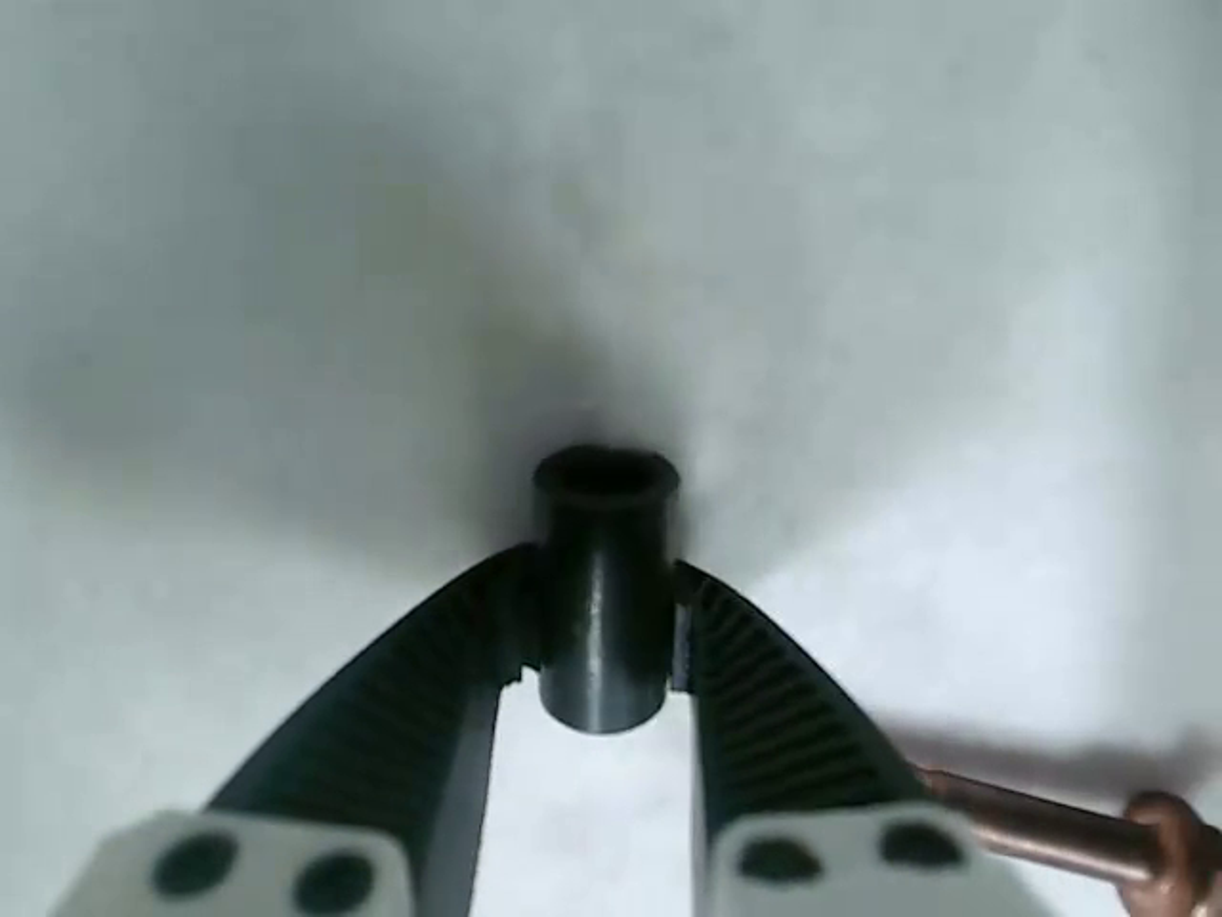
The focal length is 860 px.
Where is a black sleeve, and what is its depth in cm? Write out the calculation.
Position in the image: (606, 575)
Edge pixels: (606, 447), (606, 732)
Size in pixels = 732 - 447 = 285 px
Physical size ~ 4.0 cm
Distance = focal length * physical size / size in pixels = 860 * 4.0 / 285 = 12.1 cm
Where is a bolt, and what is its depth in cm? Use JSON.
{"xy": [1049, 824], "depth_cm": 13.3}
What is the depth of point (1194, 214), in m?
0.108
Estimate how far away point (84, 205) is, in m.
0.107
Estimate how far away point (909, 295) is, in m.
0.112
